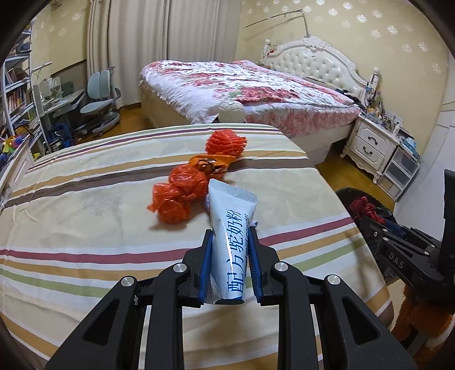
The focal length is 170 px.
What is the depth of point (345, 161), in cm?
160.0
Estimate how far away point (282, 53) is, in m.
1.96
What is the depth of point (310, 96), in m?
0.90
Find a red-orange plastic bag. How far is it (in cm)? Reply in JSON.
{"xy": [223, 141], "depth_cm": 25.4}
